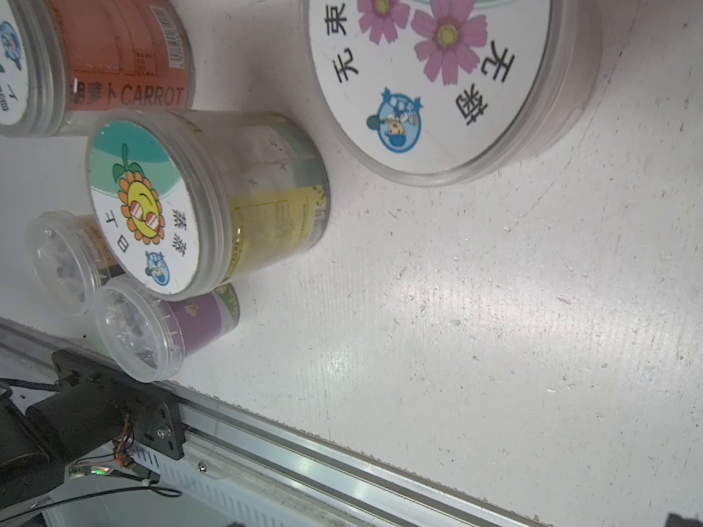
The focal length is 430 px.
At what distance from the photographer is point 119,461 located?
1.504 ft

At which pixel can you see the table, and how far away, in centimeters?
(645, 294), 17.5 centimeters

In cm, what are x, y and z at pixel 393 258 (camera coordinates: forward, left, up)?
(24.9, -2.7, 0.2)

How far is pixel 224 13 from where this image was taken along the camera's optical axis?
27.1 centimetres

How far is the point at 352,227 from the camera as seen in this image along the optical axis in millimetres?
260

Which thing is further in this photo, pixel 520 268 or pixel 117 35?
pixel 117 35

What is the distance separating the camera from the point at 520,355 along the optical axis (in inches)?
8.60

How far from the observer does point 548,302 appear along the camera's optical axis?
203mm

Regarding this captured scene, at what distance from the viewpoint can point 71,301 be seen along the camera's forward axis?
33.4cm

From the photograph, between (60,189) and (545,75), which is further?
(60,189)

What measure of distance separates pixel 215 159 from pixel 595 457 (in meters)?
0.236

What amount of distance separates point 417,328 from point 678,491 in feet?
0.518

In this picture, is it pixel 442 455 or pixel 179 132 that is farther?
pixel 442 455

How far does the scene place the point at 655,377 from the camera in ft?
0.594

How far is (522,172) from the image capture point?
0.195 metres

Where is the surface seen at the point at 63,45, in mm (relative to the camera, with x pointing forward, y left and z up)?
(243, 134, 96)

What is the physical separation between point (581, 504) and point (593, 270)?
0.430ft

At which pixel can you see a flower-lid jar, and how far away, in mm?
(444, 31), 118 mm

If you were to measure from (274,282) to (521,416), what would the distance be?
18.2 centimetres
